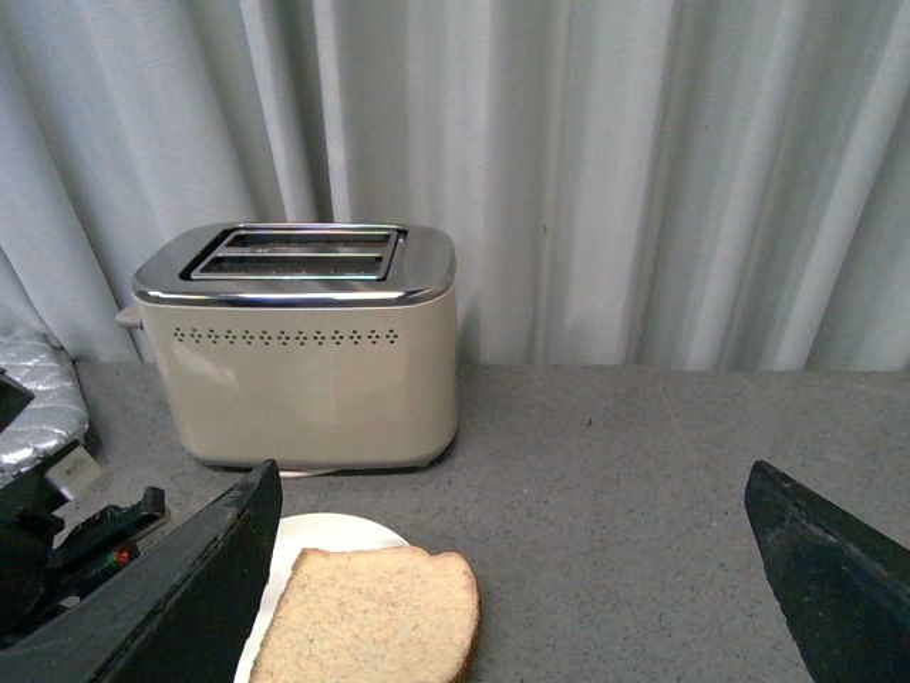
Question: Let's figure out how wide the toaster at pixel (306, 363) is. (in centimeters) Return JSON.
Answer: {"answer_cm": 23.7}

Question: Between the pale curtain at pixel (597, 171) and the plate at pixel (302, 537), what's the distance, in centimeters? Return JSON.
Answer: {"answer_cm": 43.8}

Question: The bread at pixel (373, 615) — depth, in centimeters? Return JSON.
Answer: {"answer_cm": 36.1}

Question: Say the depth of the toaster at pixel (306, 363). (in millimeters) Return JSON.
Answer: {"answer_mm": 433}

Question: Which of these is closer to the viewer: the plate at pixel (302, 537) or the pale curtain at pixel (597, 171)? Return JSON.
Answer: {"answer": "plate"}

